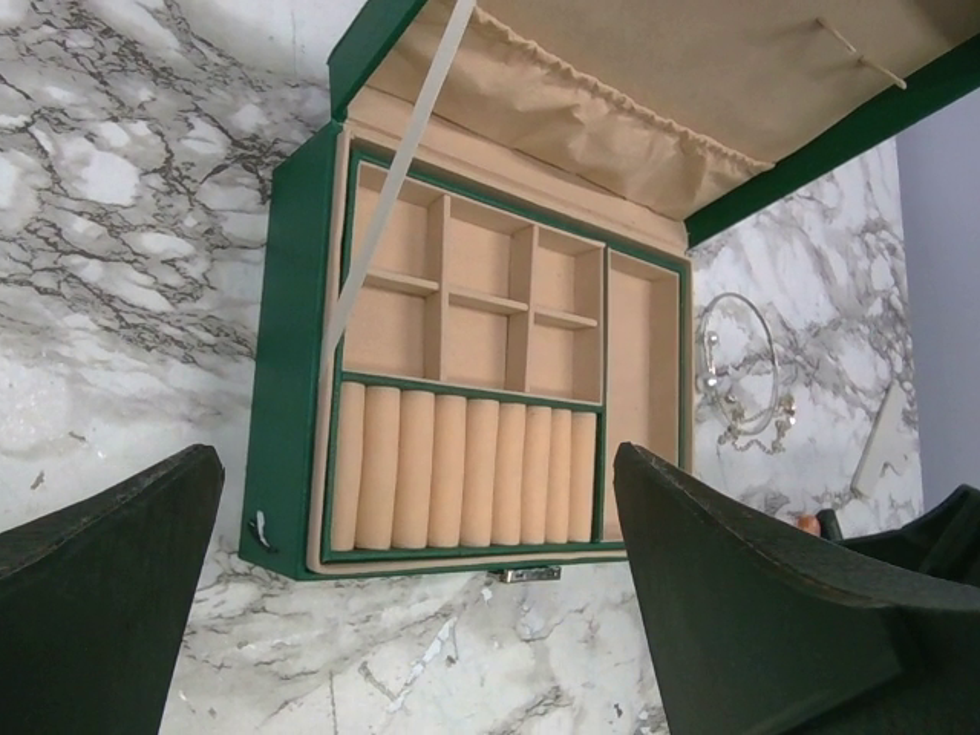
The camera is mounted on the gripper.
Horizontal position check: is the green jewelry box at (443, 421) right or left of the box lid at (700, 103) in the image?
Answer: left
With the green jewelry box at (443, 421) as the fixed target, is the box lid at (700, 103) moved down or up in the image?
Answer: down
